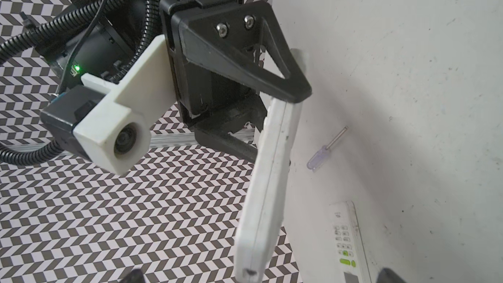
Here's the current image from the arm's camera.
The remote is located 33 mm from the end effector's fingertips.
